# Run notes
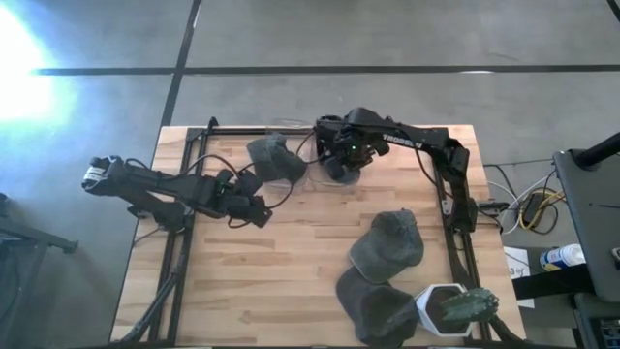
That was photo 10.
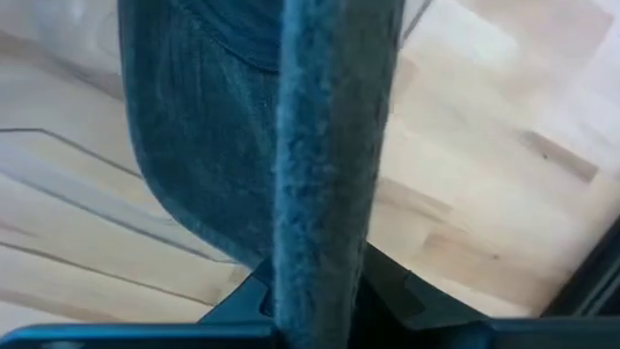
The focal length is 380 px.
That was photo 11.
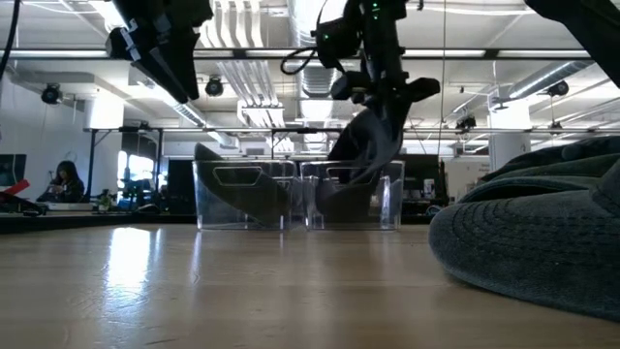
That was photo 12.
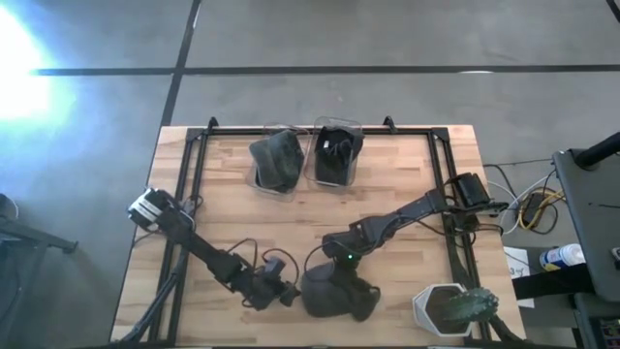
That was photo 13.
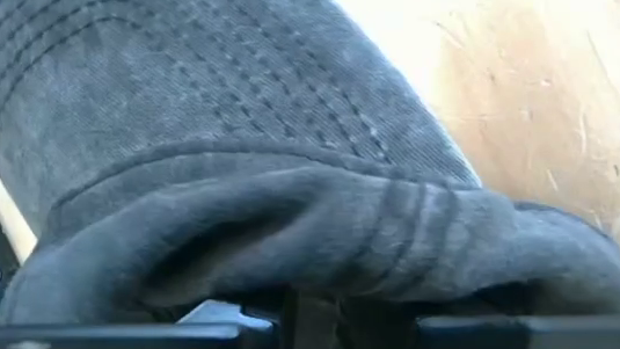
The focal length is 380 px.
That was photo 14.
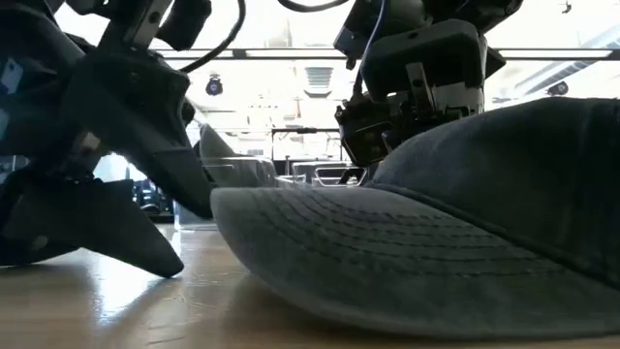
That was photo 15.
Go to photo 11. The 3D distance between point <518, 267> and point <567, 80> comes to 15.2 cm.
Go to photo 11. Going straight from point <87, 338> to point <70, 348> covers 0.2 cm.
